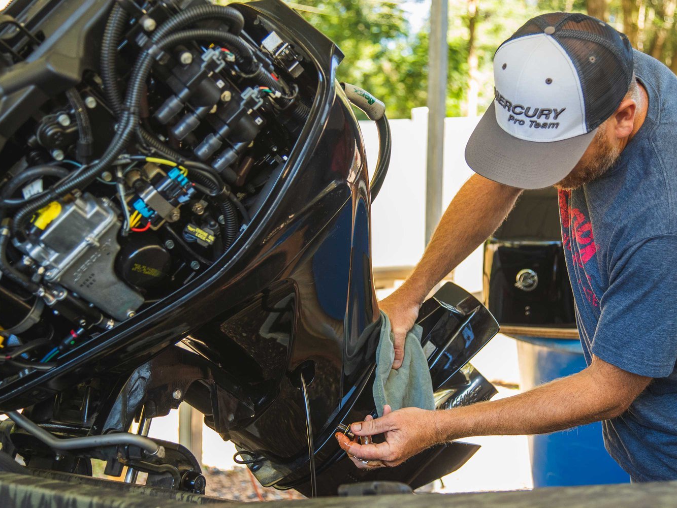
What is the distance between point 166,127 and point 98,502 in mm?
630

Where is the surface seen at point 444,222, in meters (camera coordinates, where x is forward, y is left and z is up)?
(2.16, -0.31, 0.09)

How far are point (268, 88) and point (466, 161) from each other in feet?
1.79

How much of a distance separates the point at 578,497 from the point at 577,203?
3.18 feet

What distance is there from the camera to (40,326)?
135 centimetres

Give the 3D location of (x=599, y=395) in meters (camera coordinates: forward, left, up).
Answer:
(1.56, -0.56, -0.30)

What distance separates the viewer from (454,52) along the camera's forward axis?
17.1 metres

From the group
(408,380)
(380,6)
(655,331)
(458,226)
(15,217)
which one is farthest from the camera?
(380,6)

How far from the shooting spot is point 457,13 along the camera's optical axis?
691 inches

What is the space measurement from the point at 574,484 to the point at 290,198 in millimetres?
2009

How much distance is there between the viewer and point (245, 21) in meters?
1.44

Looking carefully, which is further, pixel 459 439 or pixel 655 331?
pixel 459 439

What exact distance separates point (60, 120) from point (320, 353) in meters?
0.74

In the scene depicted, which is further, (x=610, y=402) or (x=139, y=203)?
(x=610, y=402)

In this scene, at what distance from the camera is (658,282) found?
1.43 metres

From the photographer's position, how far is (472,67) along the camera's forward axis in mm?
14245

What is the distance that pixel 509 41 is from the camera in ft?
5.15

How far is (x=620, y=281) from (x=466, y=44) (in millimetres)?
17057

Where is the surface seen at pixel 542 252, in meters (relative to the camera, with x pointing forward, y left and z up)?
(2.86, -0.79, 0.01)

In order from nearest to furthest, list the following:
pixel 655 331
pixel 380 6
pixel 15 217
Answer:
pixel 15 217 → pixel 655 331 → pixel 380 6

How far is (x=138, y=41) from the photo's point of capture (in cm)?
123

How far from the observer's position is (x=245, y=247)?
136cm

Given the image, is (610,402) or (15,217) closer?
(15,217)
